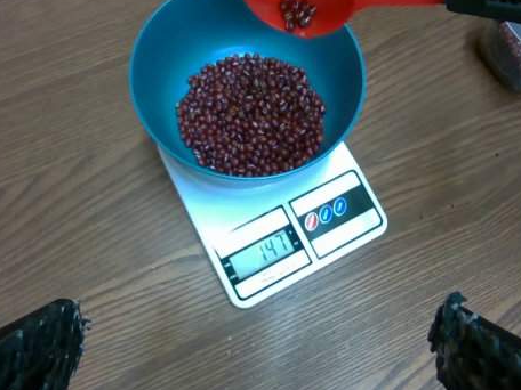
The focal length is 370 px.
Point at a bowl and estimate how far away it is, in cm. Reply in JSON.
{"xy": [153, 53], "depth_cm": 28.5}
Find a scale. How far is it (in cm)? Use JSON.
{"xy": [240, 217], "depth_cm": 31.7}
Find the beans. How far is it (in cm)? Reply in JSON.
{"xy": [251, 115], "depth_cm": 31.3}
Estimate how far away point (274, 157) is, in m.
0.304
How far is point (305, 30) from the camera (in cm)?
23.1
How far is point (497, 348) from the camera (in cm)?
7.3
